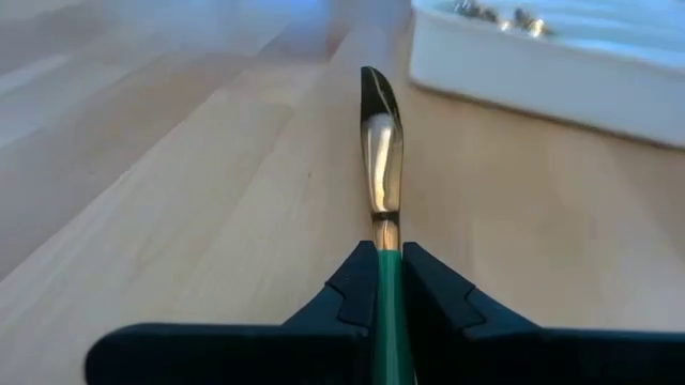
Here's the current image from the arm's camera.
Query: How far away from the viewer does the knife at column 381, row 150 sit?
Result: Around 149 mm
Query: How far away from the viewer does the pale tray at column 557, row 70 sit?
Result: Around 213 mm
Query: How far away from the viewer does pixel column 73, row 19 sit?
Result: Around 235 mm
Query: How far away from the viewer does pixel column 542, row 46 sit?
Result: Around 205 mm
Query: How far away from the viewer does pixel column 587, row 271 sit?
Result: Around 140 mm
Query: How far away from the viewer does pixel column 302, row 225 sit?
Result: Around 134 mm
Query: If you measured straight from the pale tray at column 557, row 70 to the knife at column 381, row 150 with a ruler, what would you get?
Result: Around 145 mm
Query: Tell me: pixel column 116, row 231 or pixel column 515, row 163, which is nearer the camera?
Result: Pixel column 116, row 231
